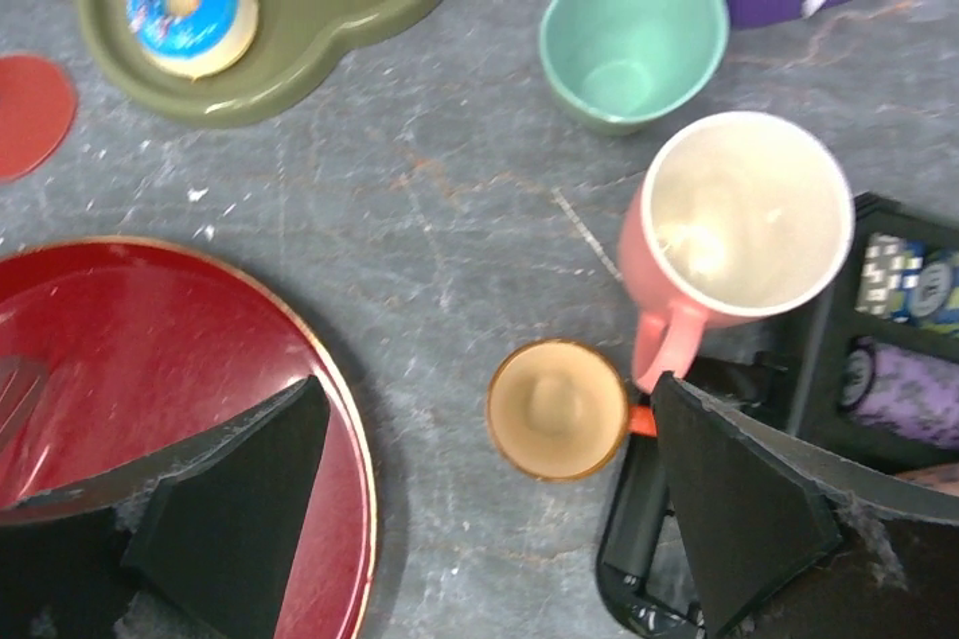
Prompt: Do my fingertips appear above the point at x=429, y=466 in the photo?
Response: Yes.

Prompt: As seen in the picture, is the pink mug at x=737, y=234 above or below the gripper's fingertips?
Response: The pink mug at x=737, y=234 appears above the gripper's fingertips in the picture.

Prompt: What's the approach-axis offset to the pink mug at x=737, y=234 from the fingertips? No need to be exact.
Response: Still 14cm.

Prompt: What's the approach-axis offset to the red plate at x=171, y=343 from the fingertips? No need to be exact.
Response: Still 11cm.

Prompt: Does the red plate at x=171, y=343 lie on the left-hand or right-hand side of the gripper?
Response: Left!

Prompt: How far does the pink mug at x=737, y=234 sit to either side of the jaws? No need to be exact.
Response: It's 13cm to the right.

